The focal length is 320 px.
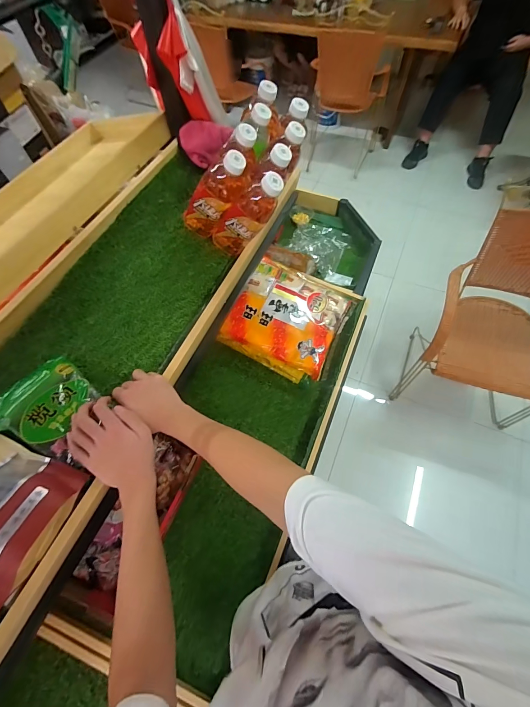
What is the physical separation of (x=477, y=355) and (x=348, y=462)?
0.735 meters

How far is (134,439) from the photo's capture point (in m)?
0.495

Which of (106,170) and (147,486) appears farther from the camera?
(106,170)

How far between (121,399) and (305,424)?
0.594m

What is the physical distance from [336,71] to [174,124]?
1912 millimetres

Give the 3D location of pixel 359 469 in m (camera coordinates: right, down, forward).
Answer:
(0.436, 0.536, 1.477)

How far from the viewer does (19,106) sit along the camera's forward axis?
1891 millimetres

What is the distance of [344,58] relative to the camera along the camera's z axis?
81.05 inches

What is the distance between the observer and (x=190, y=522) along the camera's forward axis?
810 mm

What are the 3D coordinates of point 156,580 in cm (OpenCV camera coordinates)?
(-14.5, 30.3, 42.6)

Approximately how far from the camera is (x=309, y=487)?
325 millimetres

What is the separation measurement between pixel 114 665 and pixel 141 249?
27.55 inches

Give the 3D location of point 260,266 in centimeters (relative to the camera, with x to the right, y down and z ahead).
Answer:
(-1.6, -29.7, 109.4)

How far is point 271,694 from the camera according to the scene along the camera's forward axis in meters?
0.309

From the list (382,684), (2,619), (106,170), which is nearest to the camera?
(382,684)

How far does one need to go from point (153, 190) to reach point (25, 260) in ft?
1.078

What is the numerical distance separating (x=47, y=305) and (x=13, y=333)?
78 millimetres

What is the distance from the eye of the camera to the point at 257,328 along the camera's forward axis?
0.983 m

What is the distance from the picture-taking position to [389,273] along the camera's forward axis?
2.029 m

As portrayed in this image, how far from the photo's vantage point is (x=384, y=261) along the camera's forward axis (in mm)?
2076

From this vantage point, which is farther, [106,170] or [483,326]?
[483,326]

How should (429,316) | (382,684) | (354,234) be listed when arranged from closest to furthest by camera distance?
(382,684) → (354,234) → (429,316)

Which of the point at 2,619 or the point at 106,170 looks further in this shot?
the point at 106,170
